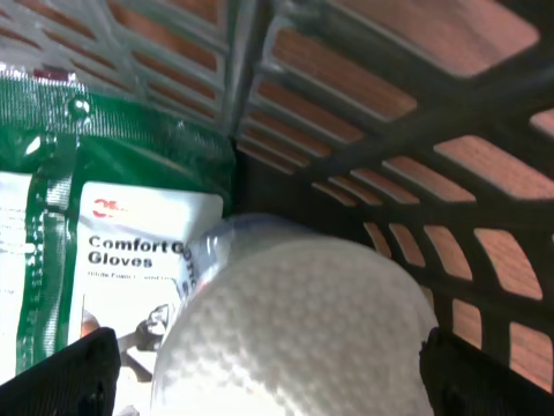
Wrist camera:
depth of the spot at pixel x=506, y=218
Approx. 0.082m.
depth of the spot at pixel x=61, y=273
Approx. 0.157m.
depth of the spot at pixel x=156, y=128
Approx. 0.151m.
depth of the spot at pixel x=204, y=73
Approx. 0.090m.
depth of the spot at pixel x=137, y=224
Approx. 0.160m.
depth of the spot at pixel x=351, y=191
Approx. 0.136m.
